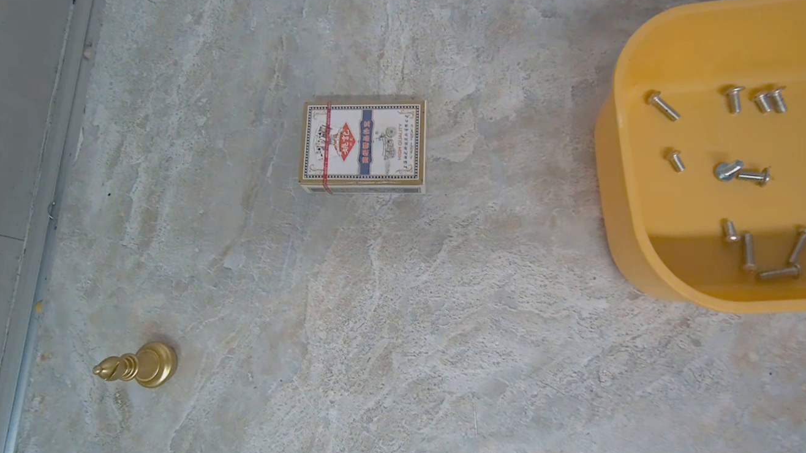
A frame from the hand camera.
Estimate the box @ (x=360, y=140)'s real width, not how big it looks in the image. About 2.3 in, judging by the image.
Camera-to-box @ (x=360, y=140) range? Maybe 11.2 in.
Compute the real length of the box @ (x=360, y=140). It comes to about 3.3 in.
